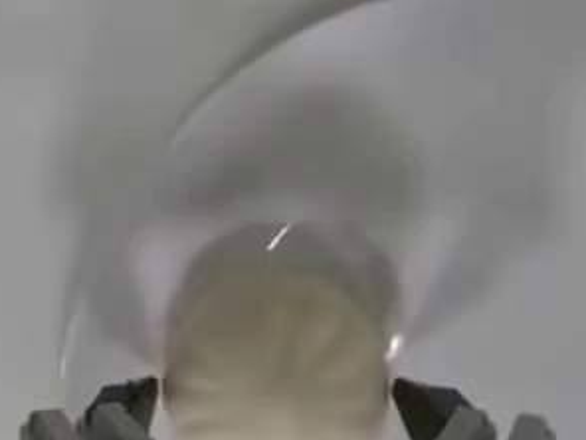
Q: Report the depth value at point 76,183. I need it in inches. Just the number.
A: 10
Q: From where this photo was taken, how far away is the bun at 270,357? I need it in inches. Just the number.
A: 10
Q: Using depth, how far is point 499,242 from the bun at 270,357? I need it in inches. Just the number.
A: 4
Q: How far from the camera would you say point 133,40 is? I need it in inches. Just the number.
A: 10
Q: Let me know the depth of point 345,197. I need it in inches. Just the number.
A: 10
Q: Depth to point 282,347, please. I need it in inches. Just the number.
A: 10
